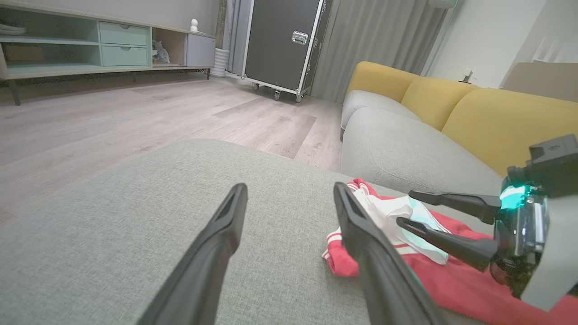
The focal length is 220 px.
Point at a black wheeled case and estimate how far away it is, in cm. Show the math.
Pixel: (279, 41)
Edges: (247, 42), (312, 51)
Span in pixels = √((312 - 247)² + (51 - 42)²) = 66 px
Physical span ≈ 70.9 cm
Depth = focal length · physical span / span in pixels = 220 · 70.9 / 66 = 236.3 cm
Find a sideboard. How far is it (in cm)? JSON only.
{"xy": [90, 44], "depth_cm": 139.7}
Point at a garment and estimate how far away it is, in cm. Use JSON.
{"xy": [433, 280], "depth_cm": 22.0}
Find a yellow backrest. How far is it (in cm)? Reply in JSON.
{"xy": [497, 117], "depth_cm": 100.5}
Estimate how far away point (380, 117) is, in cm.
119.2
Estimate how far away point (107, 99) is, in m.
1.457
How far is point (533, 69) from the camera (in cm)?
124.4
